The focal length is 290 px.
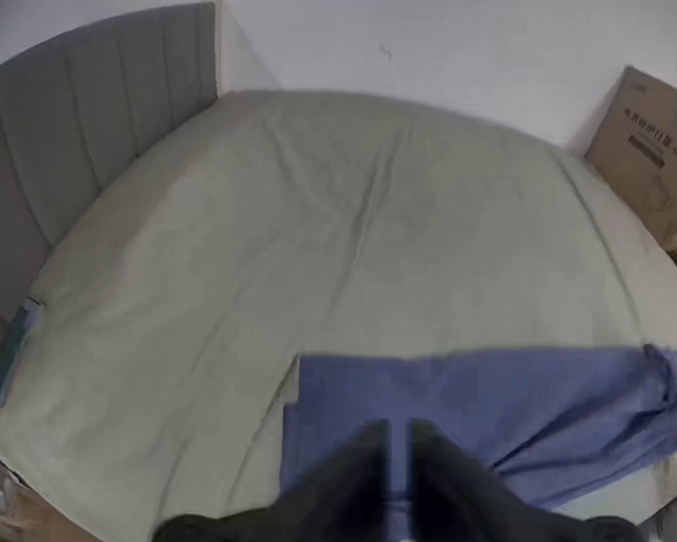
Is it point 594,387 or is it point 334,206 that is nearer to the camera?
point 594,387

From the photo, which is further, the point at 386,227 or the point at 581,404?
the point at 386,227

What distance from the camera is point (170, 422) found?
0.695ft

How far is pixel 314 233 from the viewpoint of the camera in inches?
15.04

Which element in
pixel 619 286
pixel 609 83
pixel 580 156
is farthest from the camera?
pixel 580 156

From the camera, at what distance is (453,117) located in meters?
0.849

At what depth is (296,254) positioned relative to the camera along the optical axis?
354 millimetres

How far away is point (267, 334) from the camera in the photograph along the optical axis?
0.912ft

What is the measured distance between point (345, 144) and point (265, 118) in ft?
0.892

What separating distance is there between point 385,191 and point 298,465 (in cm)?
40.2

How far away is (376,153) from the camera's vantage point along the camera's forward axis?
21.96 inches

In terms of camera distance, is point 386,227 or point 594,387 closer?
point 594,387

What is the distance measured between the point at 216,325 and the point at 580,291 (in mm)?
498

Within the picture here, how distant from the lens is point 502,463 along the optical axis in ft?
0.604

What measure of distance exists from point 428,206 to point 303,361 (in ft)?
1.026

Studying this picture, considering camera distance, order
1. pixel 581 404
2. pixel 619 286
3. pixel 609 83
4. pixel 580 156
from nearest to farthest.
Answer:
1. pixel 581 404
2. pixel 619 286
3. pixel 609 83
4. pixel 580 156

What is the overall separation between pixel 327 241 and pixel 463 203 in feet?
0.838

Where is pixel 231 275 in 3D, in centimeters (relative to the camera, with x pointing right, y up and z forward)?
(-12.6, -0.3, 32.9)

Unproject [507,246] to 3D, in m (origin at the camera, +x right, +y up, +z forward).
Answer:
(0.256, 0.042, 0.390)

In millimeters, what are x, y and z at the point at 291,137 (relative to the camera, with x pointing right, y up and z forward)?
(-112, 294, 600)

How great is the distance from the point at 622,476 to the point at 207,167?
0.787m

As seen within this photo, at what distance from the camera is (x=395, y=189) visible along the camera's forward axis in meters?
0.467

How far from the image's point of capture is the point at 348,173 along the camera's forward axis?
1.625 ft
